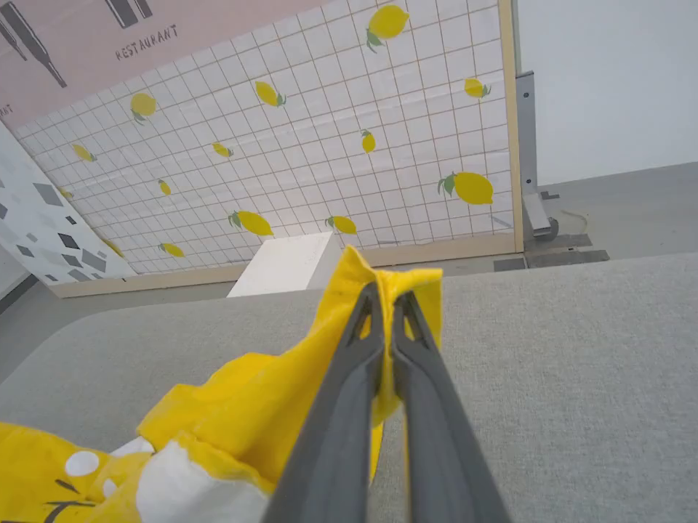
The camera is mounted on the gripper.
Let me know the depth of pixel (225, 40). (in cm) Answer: 70.9 cm.
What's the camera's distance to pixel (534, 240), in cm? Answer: 84.0 cm.
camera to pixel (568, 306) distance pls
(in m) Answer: 0.285 m.
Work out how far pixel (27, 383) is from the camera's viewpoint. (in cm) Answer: 48.0 cm.
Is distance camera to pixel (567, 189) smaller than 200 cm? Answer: Yes.
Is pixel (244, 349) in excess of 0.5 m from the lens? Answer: No.
